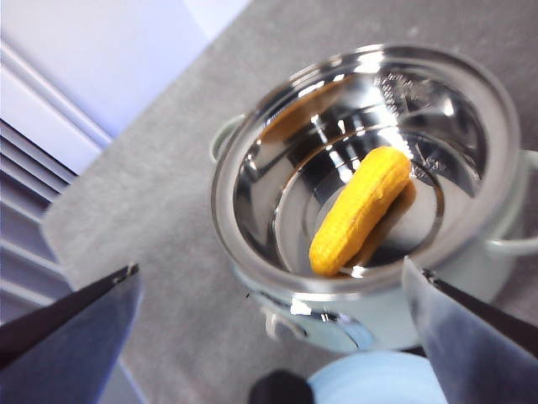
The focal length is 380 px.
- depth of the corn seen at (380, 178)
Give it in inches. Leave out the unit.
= 12.9
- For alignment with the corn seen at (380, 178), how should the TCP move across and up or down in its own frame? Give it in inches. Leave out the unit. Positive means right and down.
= [+3.6, +1.1]
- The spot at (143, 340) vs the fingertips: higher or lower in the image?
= lower
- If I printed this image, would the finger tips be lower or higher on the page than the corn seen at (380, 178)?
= lower
